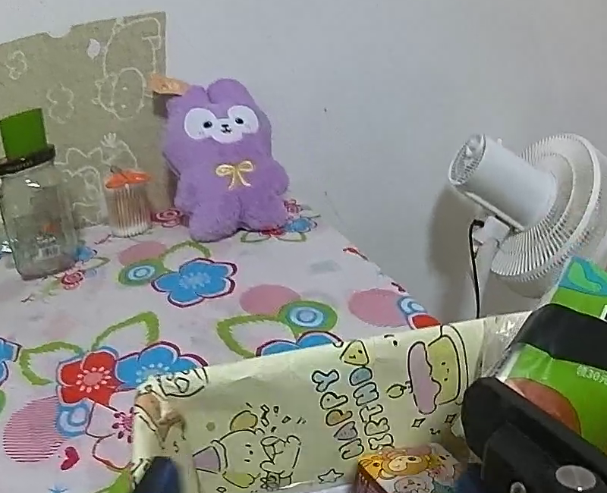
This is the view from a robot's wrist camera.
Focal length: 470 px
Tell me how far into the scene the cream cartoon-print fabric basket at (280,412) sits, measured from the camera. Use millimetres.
Roughly 185 millimetres from the viewpoint.
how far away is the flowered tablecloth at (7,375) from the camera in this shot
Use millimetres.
I'd say 321 millimetres.
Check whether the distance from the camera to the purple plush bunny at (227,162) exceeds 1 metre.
No
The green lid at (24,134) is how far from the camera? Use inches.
16.9 inches from the camera.
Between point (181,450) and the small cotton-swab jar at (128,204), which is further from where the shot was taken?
The small cotton-swab jar at (128,204) is further.
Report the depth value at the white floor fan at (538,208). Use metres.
Somewhere near 0.658 metres.
